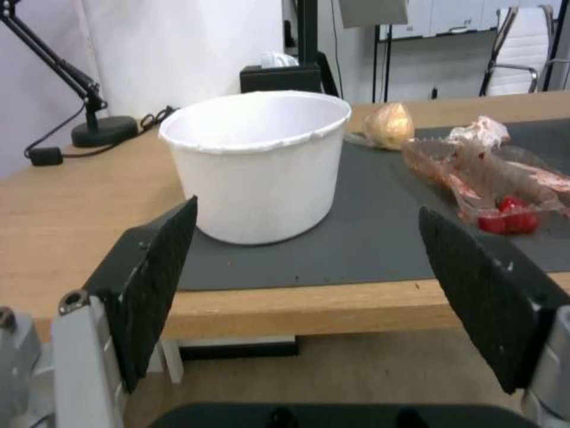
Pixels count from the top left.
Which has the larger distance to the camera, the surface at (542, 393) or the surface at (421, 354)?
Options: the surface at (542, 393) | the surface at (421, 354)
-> the surface at (421, 354)
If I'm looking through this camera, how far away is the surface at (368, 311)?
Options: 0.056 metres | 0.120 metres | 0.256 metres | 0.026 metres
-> 0.256 metres
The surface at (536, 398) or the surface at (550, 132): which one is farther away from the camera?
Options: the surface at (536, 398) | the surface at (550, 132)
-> the surface at (550, 132)
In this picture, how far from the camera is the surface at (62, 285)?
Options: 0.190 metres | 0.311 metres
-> 0.311 metres
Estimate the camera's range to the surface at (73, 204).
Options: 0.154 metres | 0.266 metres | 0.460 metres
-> 0.460 metres
